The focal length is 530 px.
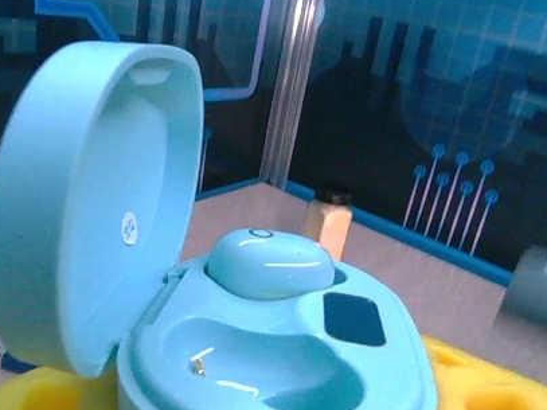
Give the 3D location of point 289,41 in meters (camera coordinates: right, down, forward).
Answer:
(0.027, -0.272, 0.855)

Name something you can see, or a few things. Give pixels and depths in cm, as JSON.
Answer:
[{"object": "open charging case", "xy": [277, 371], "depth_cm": 6.8}]

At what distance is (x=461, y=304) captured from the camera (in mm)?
630

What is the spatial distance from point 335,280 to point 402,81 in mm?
752

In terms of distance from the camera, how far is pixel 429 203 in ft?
2.65

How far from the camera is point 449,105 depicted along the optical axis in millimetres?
757

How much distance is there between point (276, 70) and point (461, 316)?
19.34 inches

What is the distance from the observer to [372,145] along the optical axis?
84.3 cm

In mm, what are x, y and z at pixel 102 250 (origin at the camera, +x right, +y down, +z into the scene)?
(-24, 6, 73)

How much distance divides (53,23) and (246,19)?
314 mm

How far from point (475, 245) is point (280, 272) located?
2.506ft

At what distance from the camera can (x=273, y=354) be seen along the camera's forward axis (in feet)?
0.23

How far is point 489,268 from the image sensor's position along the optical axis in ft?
2.50

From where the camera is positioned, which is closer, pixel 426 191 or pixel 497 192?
pixel 497 192

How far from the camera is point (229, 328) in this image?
70 millimetres

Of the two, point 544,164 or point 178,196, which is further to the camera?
point 544,164

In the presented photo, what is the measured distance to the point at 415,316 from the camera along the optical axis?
0.59 m

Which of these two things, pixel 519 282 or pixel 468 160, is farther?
pixel 468 160
